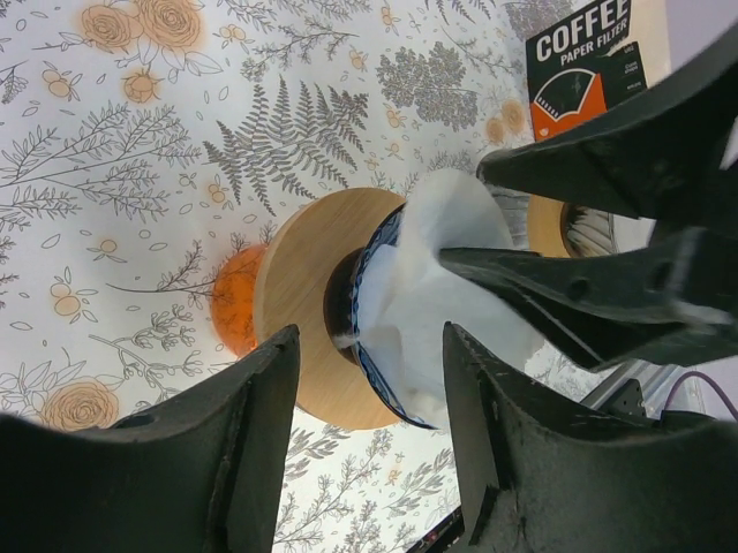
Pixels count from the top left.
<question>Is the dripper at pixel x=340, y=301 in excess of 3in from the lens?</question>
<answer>yes</answer>
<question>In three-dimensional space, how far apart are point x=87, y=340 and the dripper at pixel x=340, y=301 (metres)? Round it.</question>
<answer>Approximately 0.18m.</answer>
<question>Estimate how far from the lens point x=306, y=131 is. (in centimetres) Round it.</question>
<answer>The camera is 36cm from point x=306, y=131.</answer>
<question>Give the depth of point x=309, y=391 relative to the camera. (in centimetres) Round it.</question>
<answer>20cm or so.</answer>
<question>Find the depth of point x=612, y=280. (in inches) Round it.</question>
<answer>Looks like 5in.</answer>
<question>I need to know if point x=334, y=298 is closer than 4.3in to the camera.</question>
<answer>no</answer>
